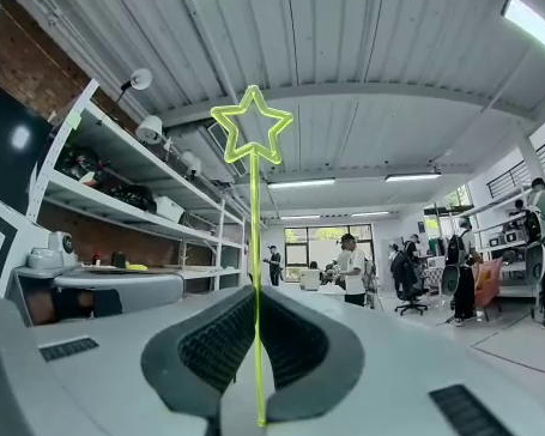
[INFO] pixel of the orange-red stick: No orange-red stick in this image
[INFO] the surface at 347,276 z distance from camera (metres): 2.48
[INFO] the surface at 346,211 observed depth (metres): 5.43
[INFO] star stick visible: Yes
